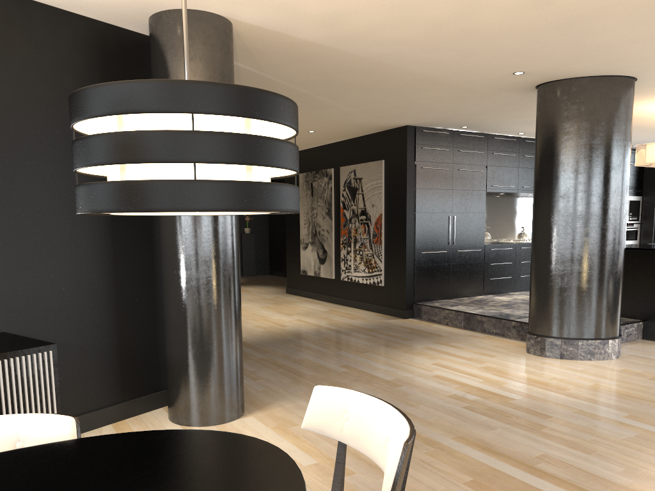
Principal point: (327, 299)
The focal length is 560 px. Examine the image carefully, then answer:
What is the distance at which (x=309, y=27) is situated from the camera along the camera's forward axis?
3.92m

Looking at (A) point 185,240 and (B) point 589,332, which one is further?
(B) point 589,332

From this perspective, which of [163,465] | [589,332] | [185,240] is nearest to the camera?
[163,465]

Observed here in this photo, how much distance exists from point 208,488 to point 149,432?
0.45 metres

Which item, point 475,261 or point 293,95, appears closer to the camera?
point 293,95

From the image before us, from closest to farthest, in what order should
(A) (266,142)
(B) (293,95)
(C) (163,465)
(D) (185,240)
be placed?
1. (A) (266,142)
2. (C) (163,465)
3. (D) (185,240)
4. (B) (293,95)

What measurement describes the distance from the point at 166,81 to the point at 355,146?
810cm

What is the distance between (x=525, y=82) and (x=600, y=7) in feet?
6.37

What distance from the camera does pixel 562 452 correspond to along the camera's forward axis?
11.2 ft

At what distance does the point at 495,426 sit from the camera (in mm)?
3873

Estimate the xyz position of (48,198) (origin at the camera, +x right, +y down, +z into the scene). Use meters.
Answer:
(-1.75, -0.63, 3.54)

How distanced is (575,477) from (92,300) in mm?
3190

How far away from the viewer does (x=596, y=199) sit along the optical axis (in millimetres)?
5449

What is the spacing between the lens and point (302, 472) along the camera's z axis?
125 inches

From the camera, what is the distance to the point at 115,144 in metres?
1.15

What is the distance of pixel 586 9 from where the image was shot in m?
3.63

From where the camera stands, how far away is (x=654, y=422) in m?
3.90

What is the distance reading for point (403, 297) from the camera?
8223 millimetres

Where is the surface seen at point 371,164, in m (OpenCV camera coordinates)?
(0.66, -2.05, 8.57)

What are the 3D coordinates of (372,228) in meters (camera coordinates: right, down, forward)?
(0.69, -1.09, 8.67)

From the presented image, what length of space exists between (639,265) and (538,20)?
12.6ft

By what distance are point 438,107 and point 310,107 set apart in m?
1.51

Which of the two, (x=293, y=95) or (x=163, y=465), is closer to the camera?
(x=163, y=465)
